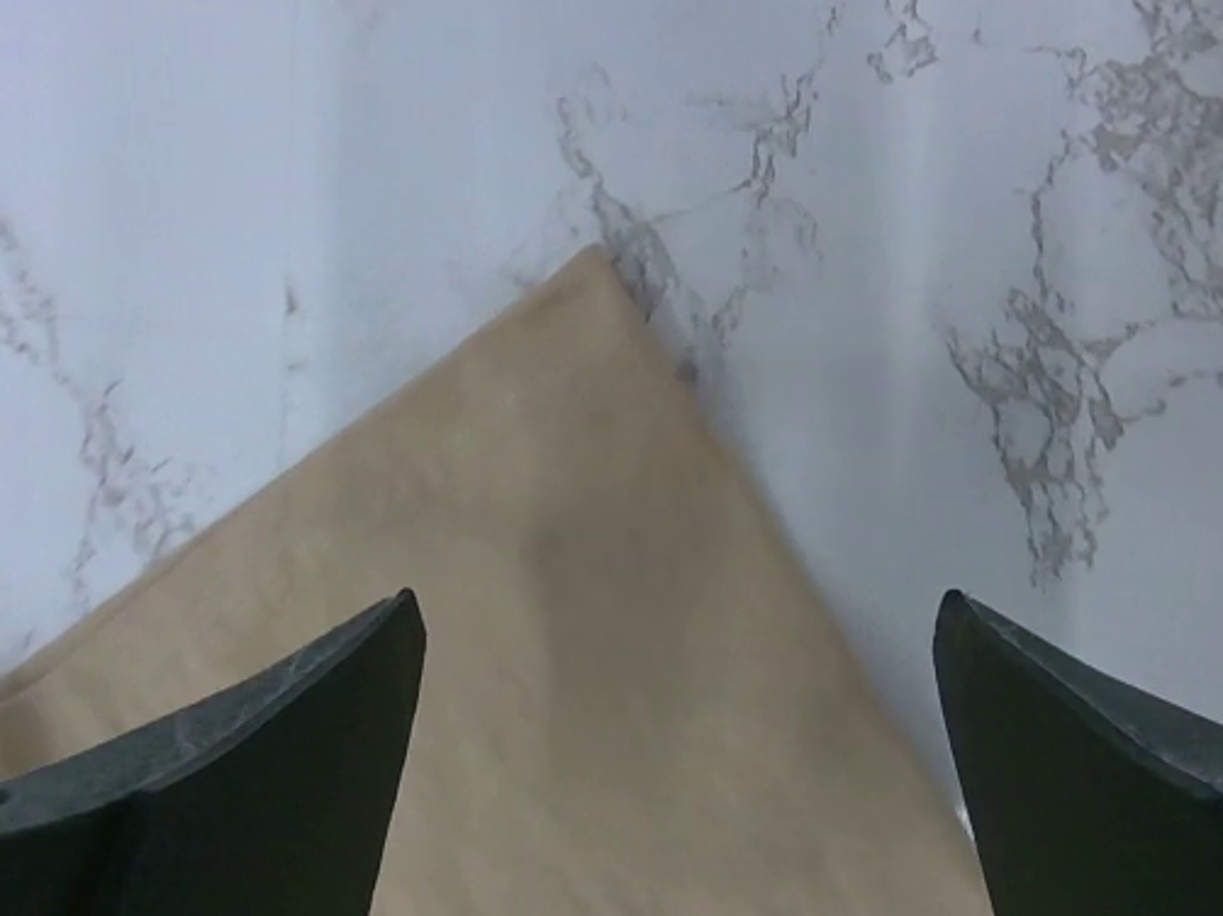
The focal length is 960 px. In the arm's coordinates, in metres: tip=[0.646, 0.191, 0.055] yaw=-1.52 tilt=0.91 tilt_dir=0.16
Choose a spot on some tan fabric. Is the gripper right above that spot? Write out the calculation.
Tan fabric: at (673, 856)
Going straight down, the gripper lands at: (700, 607)
Error right in the image ≈ -0.005 m
Error up in the image ≈ -0.048 m
Image right, in the arm's axes = (cos(yaw), sin(yaw)) = (cos(-1.52), sin(-1.52)) = (0.051, -0.999)
Image up, in the arm's axes = (-sin(yaw), cos(yaw)) = (0.999, 0.051)
Move = error right × image right + error up × image up = -0.005 × (0.051, -0.999) + (-0.048) × (0.999, 0.051) = (-0.048, 0.003) m
Target = tip + move = (0.646, 0.191) + (-0.048, 0.003) = (0.598, 0.194) m
Length of the move = √((-0.048)² + 0.003²) = 0.048 m
Lined up (within 0.02 m)? 0.048 ≥ 0.02, so no
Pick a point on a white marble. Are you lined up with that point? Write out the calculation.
White marble: at (1041, 222)
Going straight down, the gripper lands at: (700, 607)
Error right in the image ≈ 0.064 m
Error up in the image ≈ 0.070 m
Image right, in the arm's axes = (cos(yaw), sin(yaw)) = (cos(-1.52), sin(-1.52)) = (0.051, -0.999)
Image up, in the arm's axes = (-sin(yaw), cos(yaw)) = (0.999, 0.051)
Move = error right × image right + error up × image up = 0.064 × (0.051, -0.999) + 0.070 × (0.999, 0.051) = (0.073, -0.060) m
Target = tip + move = (0.646, 0.191) + (0.073, -0.060) = (0.719, 0.131) m
Length of the move = √(0.073² + (-0.060)²) = 0.094 m
Lined up (within 0.02 m)? 0.094 ≥ 0.02, so no
